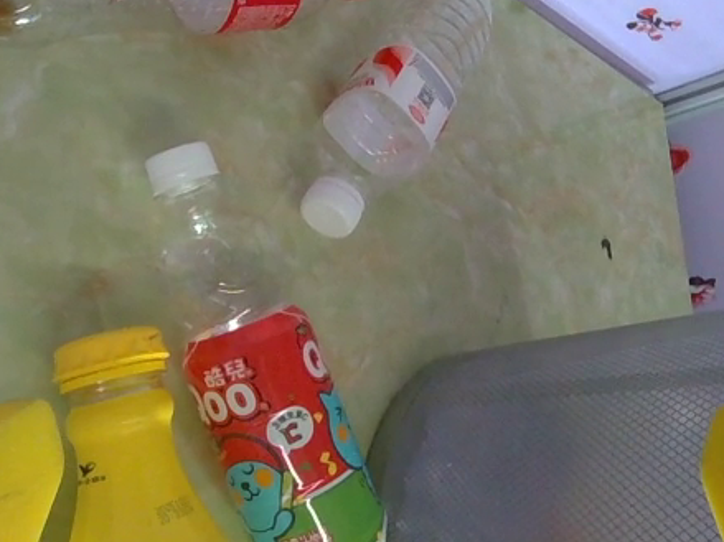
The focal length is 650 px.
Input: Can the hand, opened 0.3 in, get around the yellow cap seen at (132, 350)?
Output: no
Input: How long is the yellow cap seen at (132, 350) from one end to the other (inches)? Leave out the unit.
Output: 1.7
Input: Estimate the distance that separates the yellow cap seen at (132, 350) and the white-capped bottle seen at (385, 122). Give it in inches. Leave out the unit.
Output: 7.4
